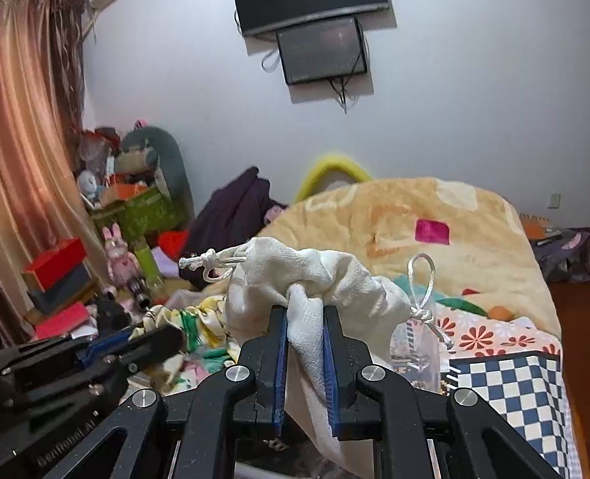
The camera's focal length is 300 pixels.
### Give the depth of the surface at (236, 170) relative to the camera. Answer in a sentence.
The surface at (236, 170) is at a depth of 168.1 centimetres.

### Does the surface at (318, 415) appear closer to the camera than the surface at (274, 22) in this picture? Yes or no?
Yes.

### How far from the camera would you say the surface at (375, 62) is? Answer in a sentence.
The picture puts the surface at (375, 62) at a depth of 121.2 centimetres.

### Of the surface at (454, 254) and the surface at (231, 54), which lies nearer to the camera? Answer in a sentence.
Comparing the surface at (454, 254) and the surface at (231, 54), the smaller distance from the camera belongs to the surface at (454, 254).

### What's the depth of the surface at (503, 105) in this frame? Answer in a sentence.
The surface at (503, 105) appears at a camera distance of 110.8 centimetres.

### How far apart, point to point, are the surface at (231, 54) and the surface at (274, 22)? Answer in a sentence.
The estimated distance from the surface at (274, 22) to the surface at (231, 54) is 31.5 centimetres.

